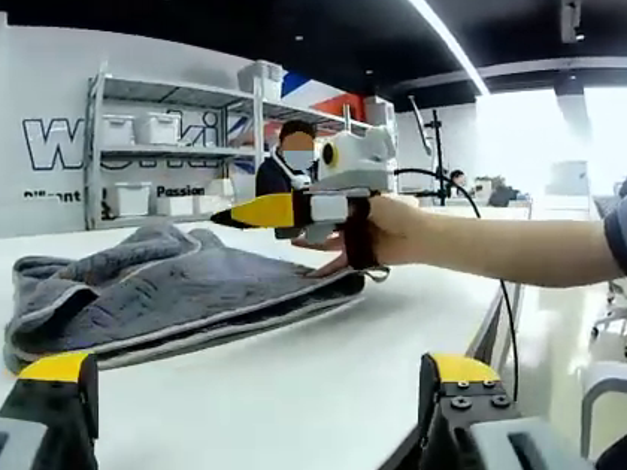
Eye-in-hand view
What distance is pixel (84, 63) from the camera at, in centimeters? 213.6 cm from the camera.
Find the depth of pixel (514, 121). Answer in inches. Approximately 190.8 in.
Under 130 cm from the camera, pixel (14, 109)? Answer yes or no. no
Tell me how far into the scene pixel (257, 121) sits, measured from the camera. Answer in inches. 122.9 in from the camera.
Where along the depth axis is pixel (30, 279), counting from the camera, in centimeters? It's roughly 29.1 cm from the lens.
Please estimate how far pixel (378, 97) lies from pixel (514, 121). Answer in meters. It comes to 2.805 m.
